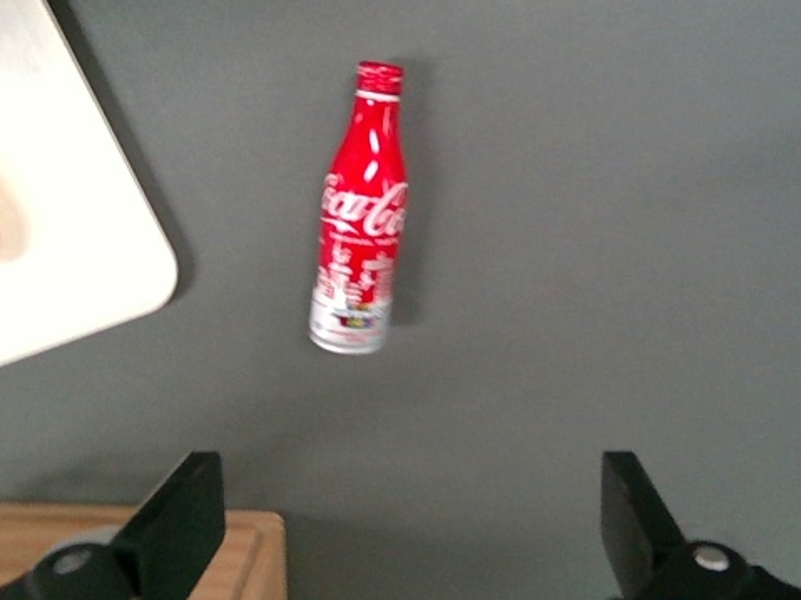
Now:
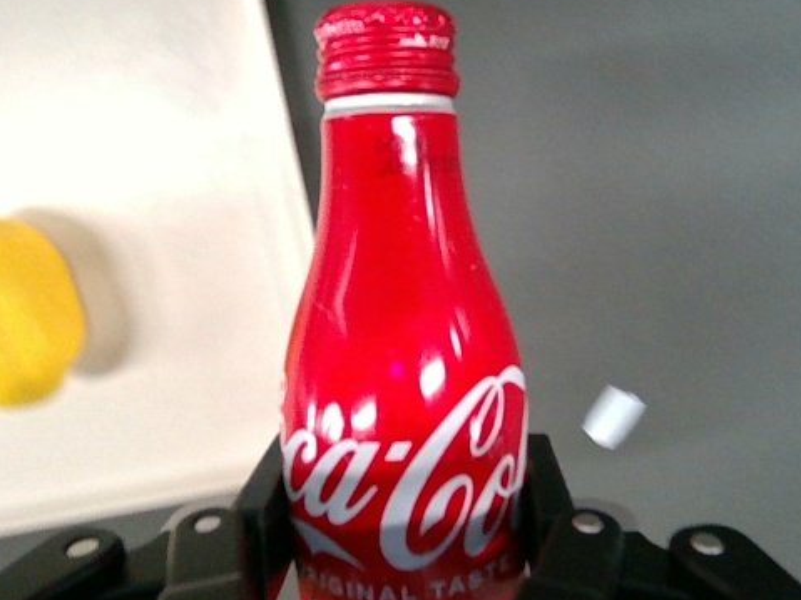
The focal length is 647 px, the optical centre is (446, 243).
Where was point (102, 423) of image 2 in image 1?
[23, 294]
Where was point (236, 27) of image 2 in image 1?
[34, 14]
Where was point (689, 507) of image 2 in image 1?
[445, 301]
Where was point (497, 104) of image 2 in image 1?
[216, 30]
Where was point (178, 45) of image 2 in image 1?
[2, 33]
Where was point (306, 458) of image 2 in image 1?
moved
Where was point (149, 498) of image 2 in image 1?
[65, 343]
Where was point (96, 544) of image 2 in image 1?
on the gripper
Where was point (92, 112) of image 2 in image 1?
out of view
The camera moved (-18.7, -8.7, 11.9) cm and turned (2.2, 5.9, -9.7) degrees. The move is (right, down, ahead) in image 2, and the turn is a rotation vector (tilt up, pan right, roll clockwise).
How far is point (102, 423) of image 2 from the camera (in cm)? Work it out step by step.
Same point in image 1: (23, 294)
Lens distortion: small
With the camera's turn undone = (23, 294) rotated by (-2.2, -5.9, 9.7) degrees = (-85, 240)
Disparity in x = -85 - 102 = -187 px
Pixels from centre = -85 - 446 = -531 px
Depth = (focal length * move right - pixels from centre * move ahead) / disparity = (647 * (-18.7) - (-531) * 11.9) / (-187) = (-12098.9 - (-6318.9)) / (-187) = -5780 / (-187) = 30.9 cm
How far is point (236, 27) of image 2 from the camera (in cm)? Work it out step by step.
Same point in image 1: (34, 14)
Lens distortion: small
With the camera's turn undone = (34, 14) rotated by (-2.2, -5.9, 9.7) degrees = (-12, -49)
Disparity in x = -12 - 236 = -248 px
Pixels from centre = -12 - 446 = -458 px
Depth = (focal length * move right - pixels from centre * move ahead) / disparity = (647 * (-18.7) - (-458) * 11.9) / (-248) = (-12098.9 - (-5450.2)) / (-248) = -6648.7 / (-248) = 26.8 cm
